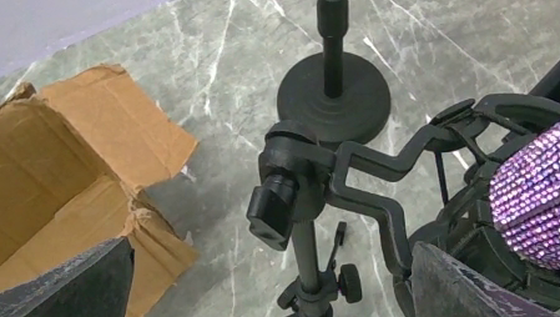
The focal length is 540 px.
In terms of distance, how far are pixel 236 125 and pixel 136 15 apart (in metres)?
0.19

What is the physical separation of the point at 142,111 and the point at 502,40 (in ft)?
1.22

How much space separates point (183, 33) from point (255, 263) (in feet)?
0.90

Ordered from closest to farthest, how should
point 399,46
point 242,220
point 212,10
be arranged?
point 242,220 → point 399,46 → point 212,10

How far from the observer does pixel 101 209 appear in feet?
1.64

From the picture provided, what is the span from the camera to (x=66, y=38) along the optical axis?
0.60 metres

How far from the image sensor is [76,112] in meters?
0.39

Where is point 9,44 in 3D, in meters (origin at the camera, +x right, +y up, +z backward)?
(-0.283, 0.119, -0.576)

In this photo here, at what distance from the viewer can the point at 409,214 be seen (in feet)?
1.56

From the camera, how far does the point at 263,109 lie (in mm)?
541

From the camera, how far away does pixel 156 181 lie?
0.36 metres

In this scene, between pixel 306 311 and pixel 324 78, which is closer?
pixel 306 311

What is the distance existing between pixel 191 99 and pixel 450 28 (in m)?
0.28

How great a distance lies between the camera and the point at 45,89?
403mm

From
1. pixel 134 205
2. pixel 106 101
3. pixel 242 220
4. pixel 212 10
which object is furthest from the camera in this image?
pixel 212 10

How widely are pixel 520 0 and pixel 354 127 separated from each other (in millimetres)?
245

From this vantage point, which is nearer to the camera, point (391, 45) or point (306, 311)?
point (306, 311)

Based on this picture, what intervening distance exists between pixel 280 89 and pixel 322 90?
4.3 centimetres

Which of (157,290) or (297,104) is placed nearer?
(157,290)

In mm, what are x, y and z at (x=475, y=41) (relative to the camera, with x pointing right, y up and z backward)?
(202, 120, -557)

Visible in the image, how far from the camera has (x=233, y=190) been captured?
1.646 ft

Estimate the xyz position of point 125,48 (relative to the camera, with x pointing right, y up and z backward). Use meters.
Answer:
(-0.167, 0.119, -0.593)

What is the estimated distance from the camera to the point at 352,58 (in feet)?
1.78
